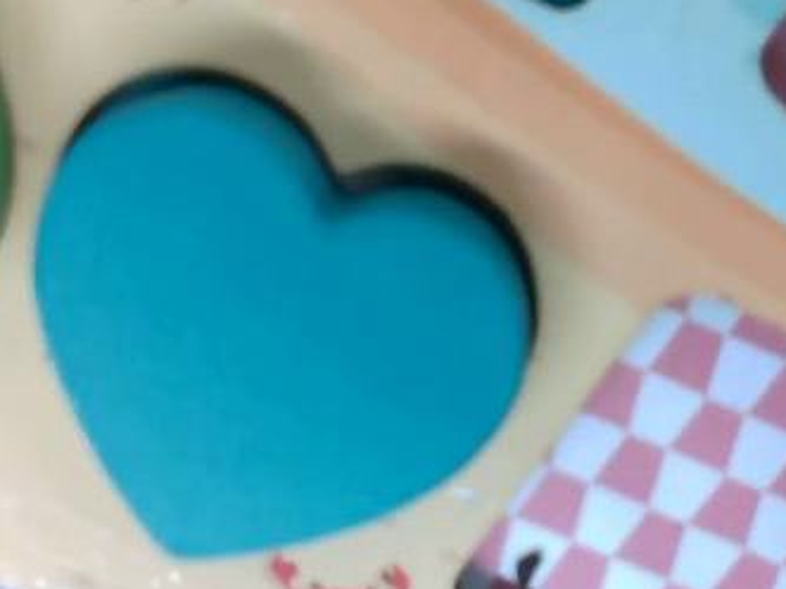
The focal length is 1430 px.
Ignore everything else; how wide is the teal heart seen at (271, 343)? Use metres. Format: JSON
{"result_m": 0.036}
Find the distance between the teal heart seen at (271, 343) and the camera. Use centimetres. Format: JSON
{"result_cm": 10.7}
